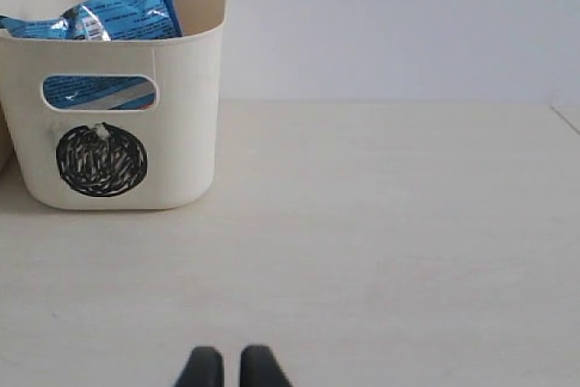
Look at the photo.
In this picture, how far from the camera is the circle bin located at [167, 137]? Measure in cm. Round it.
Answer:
approx. 43 centimeters
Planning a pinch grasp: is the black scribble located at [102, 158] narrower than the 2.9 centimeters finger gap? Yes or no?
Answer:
no
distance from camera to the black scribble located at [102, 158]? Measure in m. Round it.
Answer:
approx. 0.44 meters
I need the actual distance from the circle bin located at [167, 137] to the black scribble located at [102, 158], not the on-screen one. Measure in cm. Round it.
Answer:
approx. 5 centimeters
